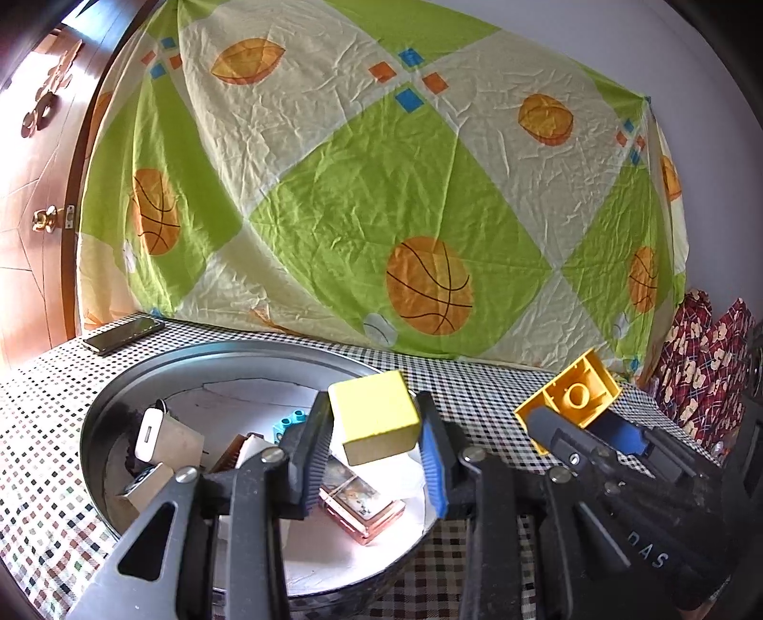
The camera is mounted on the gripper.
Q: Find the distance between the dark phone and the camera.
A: Around 14.6 in
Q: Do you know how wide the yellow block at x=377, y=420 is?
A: Around 1.2 in
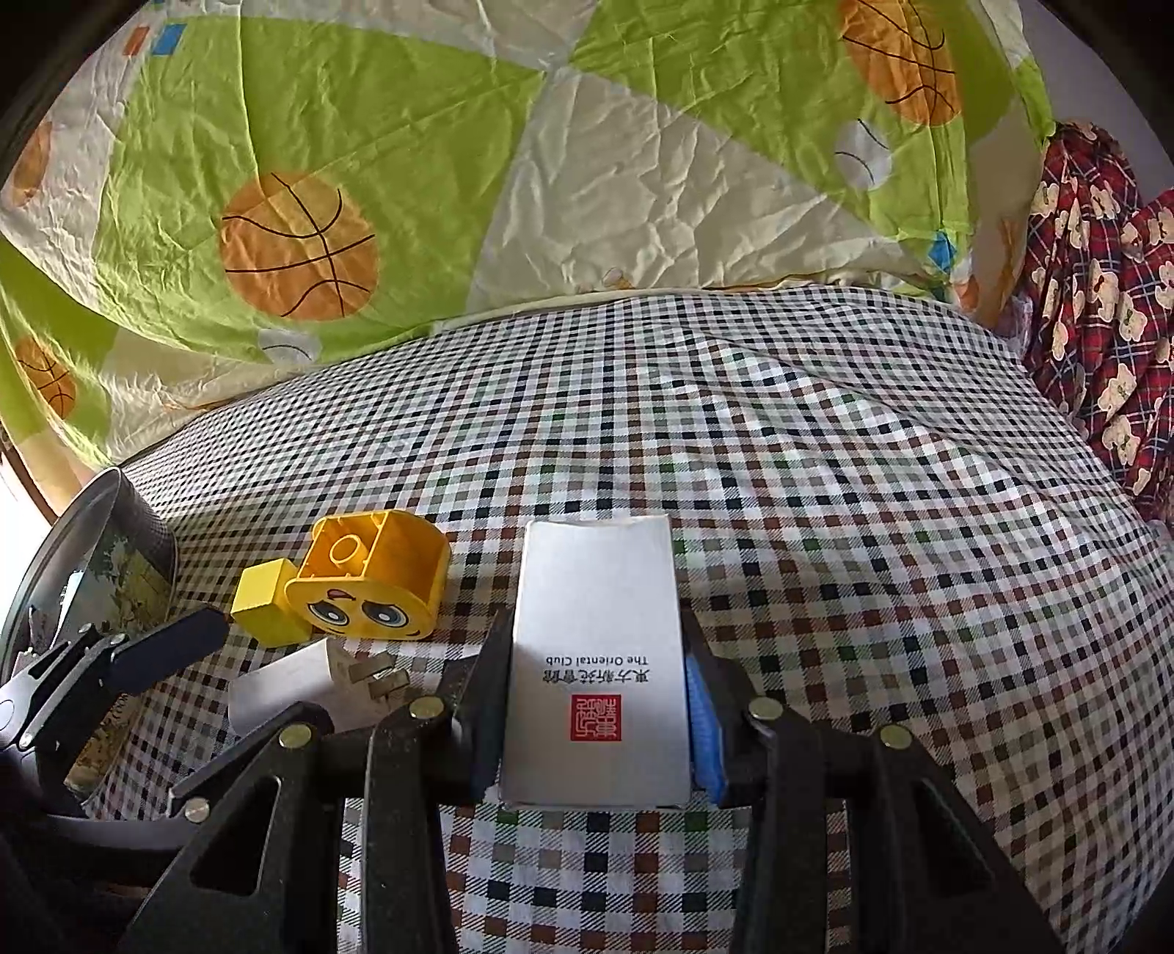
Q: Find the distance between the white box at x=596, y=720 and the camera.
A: Around 3.5 in
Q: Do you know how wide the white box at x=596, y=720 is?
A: Around 1.5 in
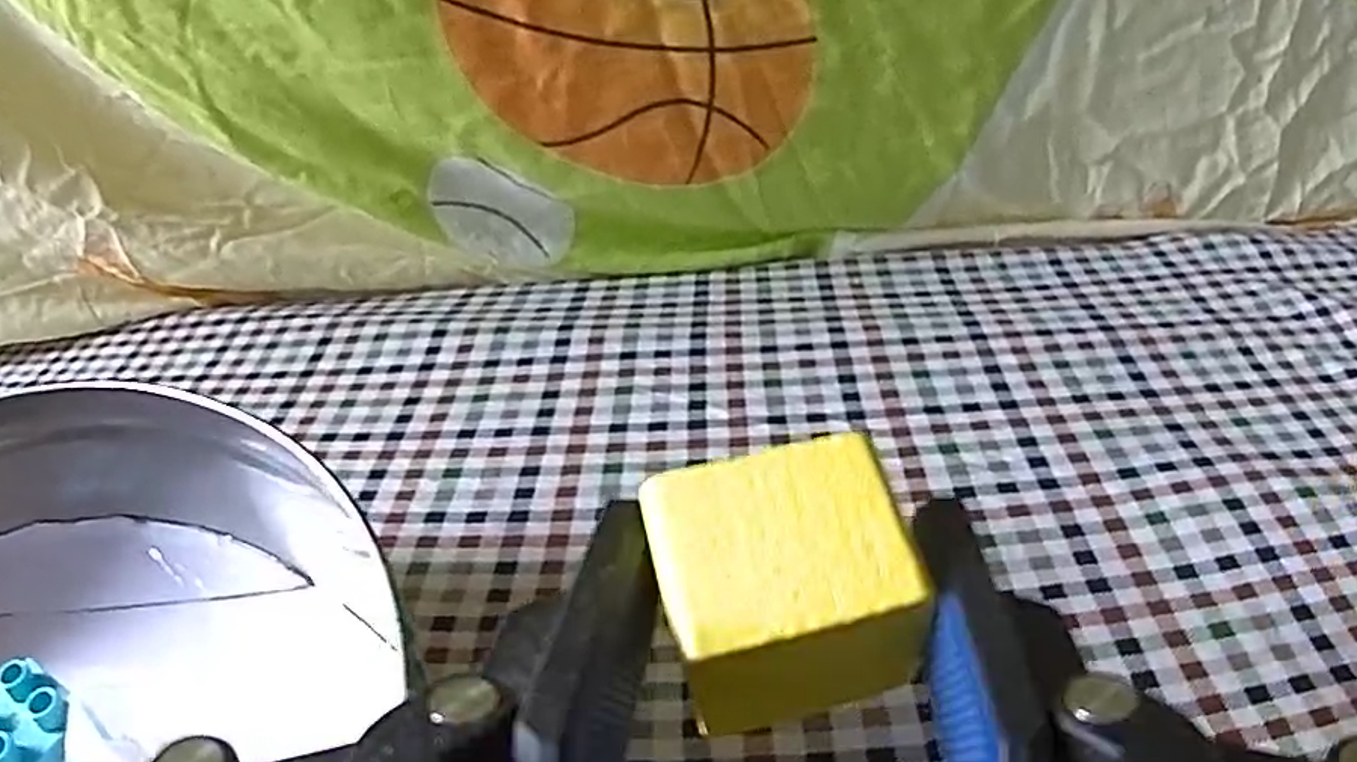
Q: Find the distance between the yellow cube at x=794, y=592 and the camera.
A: Around 3.8 in
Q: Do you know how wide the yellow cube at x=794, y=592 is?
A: Around 1.1 in
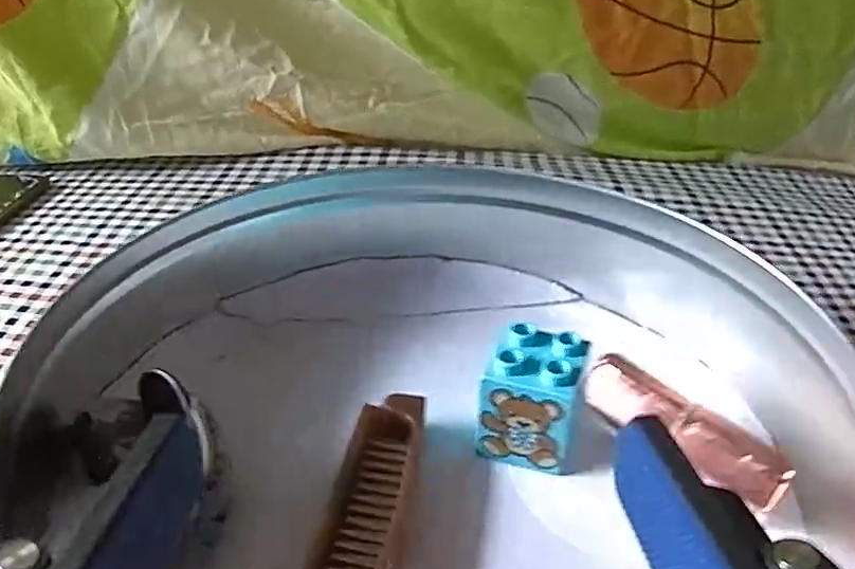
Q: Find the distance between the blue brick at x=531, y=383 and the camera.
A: Around 7.8 in
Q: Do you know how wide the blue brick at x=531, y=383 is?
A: Around 1.3 in
